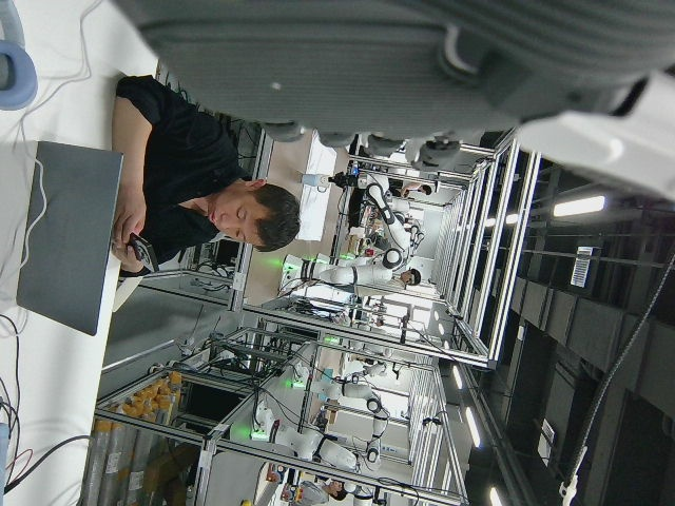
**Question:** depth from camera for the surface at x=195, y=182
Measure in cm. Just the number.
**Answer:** 115

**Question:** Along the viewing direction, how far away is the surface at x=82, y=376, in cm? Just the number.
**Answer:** 103

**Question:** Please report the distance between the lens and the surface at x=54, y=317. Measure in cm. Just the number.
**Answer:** 88

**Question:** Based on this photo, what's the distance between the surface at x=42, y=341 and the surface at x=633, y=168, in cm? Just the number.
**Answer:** 107

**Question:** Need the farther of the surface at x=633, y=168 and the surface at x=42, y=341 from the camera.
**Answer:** surface at x=42, y=341

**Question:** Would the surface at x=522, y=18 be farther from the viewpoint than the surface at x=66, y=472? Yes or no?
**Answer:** no

